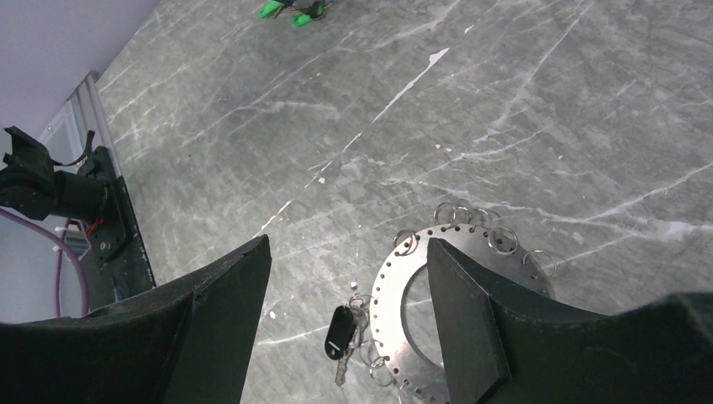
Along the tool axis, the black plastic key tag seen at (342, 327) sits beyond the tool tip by 4 cm.
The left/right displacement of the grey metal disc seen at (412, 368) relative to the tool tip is 4 cm right.
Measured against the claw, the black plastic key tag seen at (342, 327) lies left.
